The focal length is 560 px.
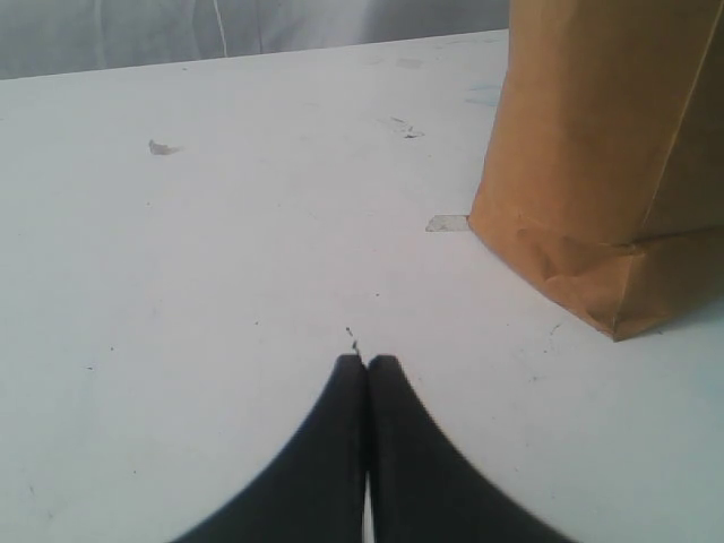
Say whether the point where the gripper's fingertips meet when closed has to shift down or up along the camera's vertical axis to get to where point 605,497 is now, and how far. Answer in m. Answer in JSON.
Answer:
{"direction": "down", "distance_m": 0.080}

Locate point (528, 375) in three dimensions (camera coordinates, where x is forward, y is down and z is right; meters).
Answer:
(0.305, 0.070, 0.092)

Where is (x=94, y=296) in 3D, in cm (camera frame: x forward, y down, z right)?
(35.1, 3.2, -16.6)

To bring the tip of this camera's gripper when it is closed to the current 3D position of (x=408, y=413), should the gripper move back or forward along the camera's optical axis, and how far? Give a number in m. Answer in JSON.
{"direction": "back", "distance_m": 0.029}

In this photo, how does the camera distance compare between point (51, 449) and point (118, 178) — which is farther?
point (118, 178)

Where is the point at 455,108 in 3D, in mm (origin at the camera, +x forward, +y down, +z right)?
(579, -144, 99)

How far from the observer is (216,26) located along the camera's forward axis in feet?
2.403

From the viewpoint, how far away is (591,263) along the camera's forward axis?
31.5cm

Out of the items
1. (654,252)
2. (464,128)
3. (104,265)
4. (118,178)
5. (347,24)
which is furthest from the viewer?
(347,24)

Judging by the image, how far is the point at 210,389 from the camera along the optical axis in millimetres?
294

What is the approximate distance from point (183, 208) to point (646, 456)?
1.120 ft

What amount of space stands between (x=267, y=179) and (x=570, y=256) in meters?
0.253

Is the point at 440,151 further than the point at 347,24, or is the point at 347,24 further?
the point at 347,24

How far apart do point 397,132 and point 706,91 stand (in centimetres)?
31.2

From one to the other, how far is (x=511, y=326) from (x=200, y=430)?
0.602 ft

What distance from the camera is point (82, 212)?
425 millimetres

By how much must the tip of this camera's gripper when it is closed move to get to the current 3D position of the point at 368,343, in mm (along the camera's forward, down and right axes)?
(201, 24, 3)

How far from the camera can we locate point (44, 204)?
43.3 centimetres

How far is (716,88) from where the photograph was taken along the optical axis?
0.247 metres

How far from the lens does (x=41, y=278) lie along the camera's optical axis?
364 mm

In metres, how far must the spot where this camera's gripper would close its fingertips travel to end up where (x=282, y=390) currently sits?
0.185

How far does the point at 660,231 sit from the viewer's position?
29.6cm

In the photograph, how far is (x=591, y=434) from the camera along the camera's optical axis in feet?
0.905

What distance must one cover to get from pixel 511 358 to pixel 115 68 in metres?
0.644

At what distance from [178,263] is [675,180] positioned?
0.299 meters

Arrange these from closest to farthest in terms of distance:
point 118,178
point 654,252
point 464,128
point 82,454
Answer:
point 82,454 → point 654,252 → point 118,178 → point 464,128

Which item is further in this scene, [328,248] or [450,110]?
[450,110]
